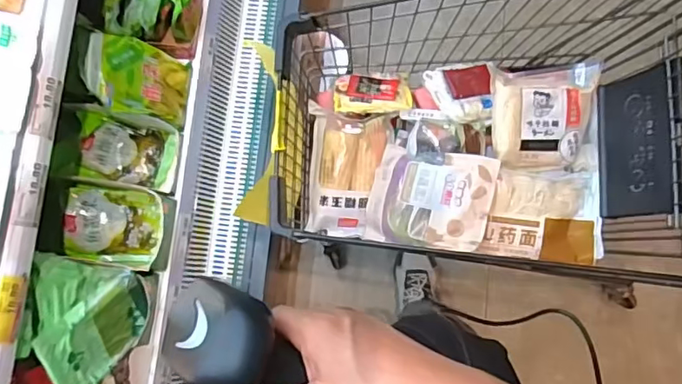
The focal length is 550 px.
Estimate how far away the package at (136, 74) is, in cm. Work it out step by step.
Opposite edges: (83, 63), (188, 93)
True span ≈ 20.0 cm
Span in the image = sqrt((188 - 83)^2 + (93 - 63)^2) = 109 px
Distance = focal length * true span / span in the image = 550 * 20.0 / 109 = 100.9 cm
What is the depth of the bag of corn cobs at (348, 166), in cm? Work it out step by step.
Opposite edges: (351, 118), (343, 237)
True span ≈ 20.2 cm
Span in the image = sqrt((351 - 343)^2 + (237 - 118)^2) = 119 px
Distance = focal length * true span / span in the image = 550 * 20.2 / 119 = 93.4 cm
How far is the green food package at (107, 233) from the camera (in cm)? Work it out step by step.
Opposite edges: (63, 227), (163, 227)
True span ≈ 18.1 cm
Span in the image = 163 - 63 = 100 px
Distance = focal length * true span / span in the image = 550 * 18.1 / 100 = 99.5 cm
